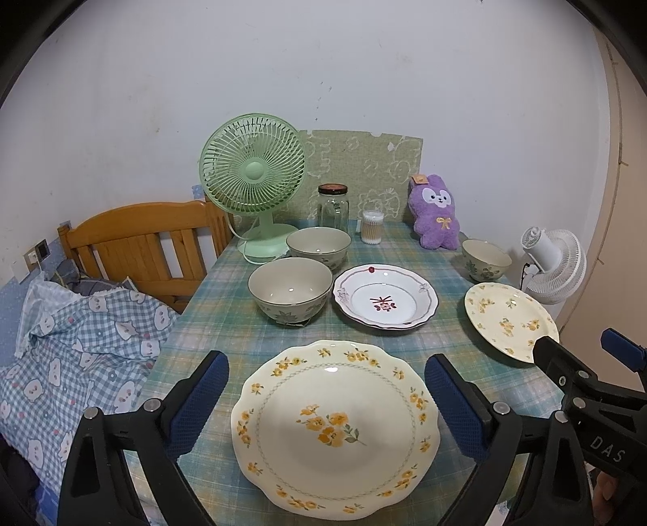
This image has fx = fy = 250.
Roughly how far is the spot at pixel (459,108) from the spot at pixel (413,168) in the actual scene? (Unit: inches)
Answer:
Taking depth into account, the spot at pixel (459,108) and the spot at pixel (413,168) are 10.0 in apart.
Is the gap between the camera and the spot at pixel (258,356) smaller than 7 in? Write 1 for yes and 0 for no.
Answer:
0
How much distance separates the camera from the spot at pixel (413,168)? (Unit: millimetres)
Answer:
Looking through the camera, the spot at pixel (413,168) is about 629 mm away.
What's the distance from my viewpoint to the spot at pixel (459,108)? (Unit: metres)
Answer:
In this image, the depth of the spot at pixel (459,108) is roughly 0.511 m.
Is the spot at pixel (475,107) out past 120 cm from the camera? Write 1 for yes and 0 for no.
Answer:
0
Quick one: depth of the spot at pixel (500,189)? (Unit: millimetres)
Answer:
Along the camera's viewing axis, the spot at pixel (500,189) is 642 mm out.
